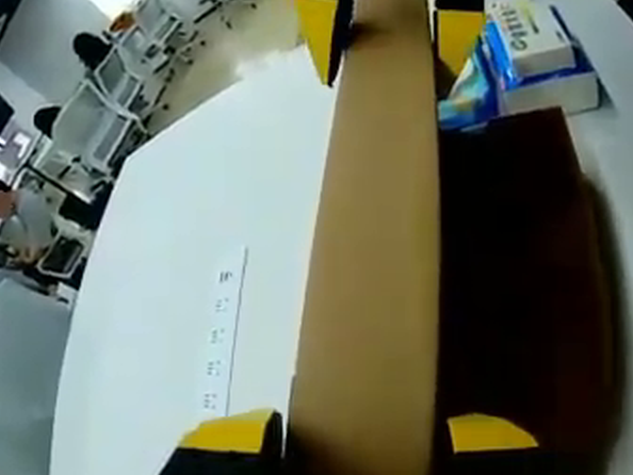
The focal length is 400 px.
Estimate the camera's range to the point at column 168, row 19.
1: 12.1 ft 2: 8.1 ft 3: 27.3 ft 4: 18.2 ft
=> 1
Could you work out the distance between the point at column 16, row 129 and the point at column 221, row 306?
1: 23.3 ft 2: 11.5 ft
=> 2
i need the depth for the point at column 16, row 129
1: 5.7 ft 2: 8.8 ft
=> 2
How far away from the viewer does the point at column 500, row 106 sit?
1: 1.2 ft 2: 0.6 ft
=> 1
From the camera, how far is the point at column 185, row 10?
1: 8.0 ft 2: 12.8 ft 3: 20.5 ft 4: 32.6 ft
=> 2
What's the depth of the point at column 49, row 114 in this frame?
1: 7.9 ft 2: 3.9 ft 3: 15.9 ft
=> 1
